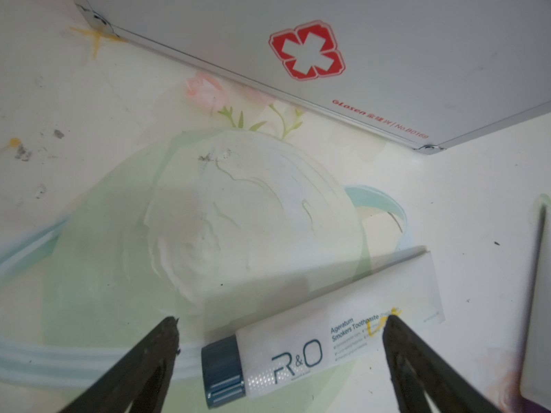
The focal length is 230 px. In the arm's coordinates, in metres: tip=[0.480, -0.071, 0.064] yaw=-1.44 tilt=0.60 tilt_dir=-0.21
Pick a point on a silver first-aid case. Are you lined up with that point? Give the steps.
Silver first-aid case: pixel (425, 53)
Where the gripper would land if lowered straight down: (268, 295)
Offset right in the image ≈ 0.059 m
Offset up in the image ≈ 0.111 m
Image right, in the arm's axes = (cos(yaw), sin(yaw)) = (cos(-1.44), sin(-1.44)) = (0.130, -0.991)
Image up, in the arm's axes = (-sin(yaw), cos(yaw)) = (0.991, 0.130)
Move = offset right · image right + offset up · image up = 0.059 · (0.130, -0.991) + 0.111 · (0.991, 0.130) = (0.118, -0.044) m
New position = tip + move = (0.480, -0.071) + (0.118, -0.044) = (0.598, -0.115) m
Distance to move = √(0.118² + (-0.044)²) = 0.126 m
Lined up (within 0.02 m)? 0.126 ≥ 0.02, so no
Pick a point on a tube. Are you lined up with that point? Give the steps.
Tube: pixel (321, 339)
Where the gripper would land if lowered straight down: (268, 295)
Offset right in the image ≈ 0.029 m
Offset up in the image ≈ -0.022 m
Image right, in the arm's axes = (cos(yaw), sin(yaw)) = (cos(-1.44), sin(-1.44)) = (0.130, -0.991)
Image up, in the arm's axes = (-sin(yaw), cos(yaw)) = (0.991, 0.130)
Move = offset right · image right + offset up · image up = 0.029 · (0.130, -0.991) + (-0.022) · (0.991, 0.130) = (-0.018, -0.032) m
New position = tip + move = (0.480, -0.071) + (-0.018, -0.032) = (0.462, -0.103) m
Distance to move = √((-0.018)² + (-0.032)²) = 0.037 m
Lined up (within 0.02 m)? 0.037 ≥ 0.02, so no
